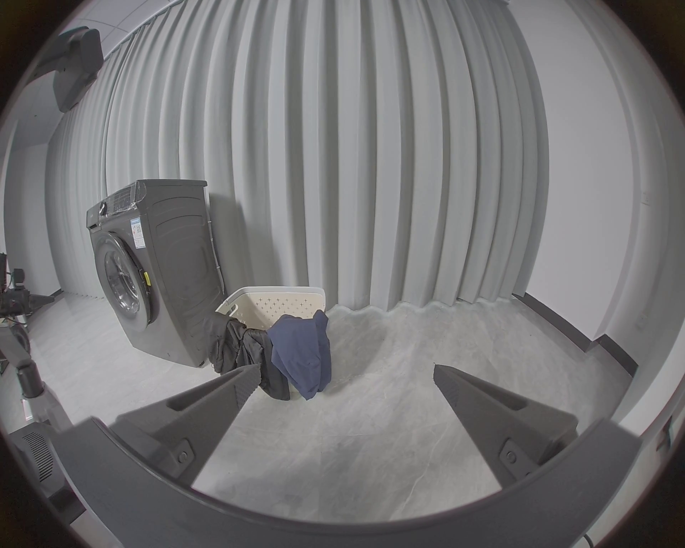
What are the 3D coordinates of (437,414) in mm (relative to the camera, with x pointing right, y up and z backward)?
(344, -510, -532)

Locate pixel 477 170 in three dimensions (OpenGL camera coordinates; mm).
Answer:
(819, 628, -886)

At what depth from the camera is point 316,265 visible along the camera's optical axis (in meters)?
1.065

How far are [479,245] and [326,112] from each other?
1196 millimetres

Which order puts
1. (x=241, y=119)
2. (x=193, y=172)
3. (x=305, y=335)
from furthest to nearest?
(x=193, y=172)
(x=241, y=119)
(x=305, y=335)

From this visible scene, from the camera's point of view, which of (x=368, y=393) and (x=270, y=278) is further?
(x=270, y=278)

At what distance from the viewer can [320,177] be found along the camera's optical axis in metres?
0.865

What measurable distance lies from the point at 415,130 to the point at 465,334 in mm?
1190

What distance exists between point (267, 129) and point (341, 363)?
127.7 centimetres

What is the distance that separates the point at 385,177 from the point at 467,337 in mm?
996

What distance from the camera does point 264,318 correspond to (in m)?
0.789

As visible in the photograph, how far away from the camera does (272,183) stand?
934 millimetres

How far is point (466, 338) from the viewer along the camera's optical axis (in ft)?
2.931

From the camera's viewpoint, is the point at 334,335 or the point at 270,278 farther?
the point at 270,278

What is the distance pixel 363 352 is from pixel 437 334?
0.447 m

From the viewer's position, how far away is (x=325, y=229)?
0.977m

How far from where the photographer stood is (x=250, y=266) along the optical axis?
3.402ft

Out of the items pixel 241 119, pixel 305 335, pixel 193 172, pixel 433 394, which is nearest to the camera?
pixel 305 335

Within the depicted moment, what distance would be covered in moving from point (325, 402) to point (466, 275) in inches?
45.53

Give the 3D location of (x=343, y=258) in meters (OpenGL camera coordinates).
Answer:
(0.005, 0.092, -1.088)

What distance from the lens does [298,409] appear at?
57.9 centimetres

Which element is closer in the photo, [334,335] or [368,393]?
[368,393]

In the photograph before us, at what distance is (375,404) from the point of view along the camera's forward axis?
1.970 ft
